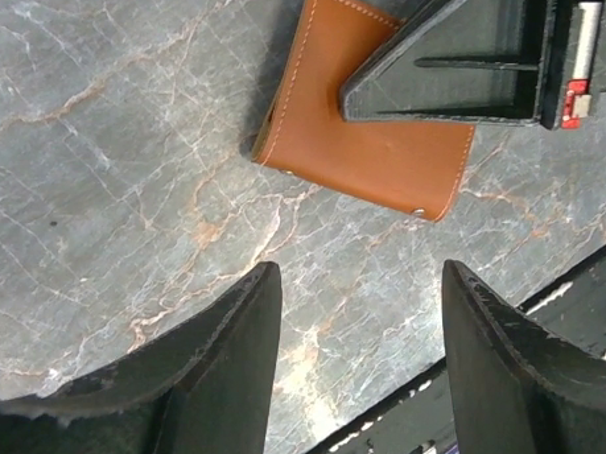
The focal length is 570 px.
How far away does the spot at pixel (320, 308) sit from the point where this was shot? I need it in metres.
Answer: 0.281 metres.
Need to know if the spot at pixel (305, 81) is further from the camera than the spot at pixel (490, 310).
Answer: Yep.
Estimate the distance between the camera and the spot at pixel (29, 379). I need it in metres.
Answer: 0.229 metres.
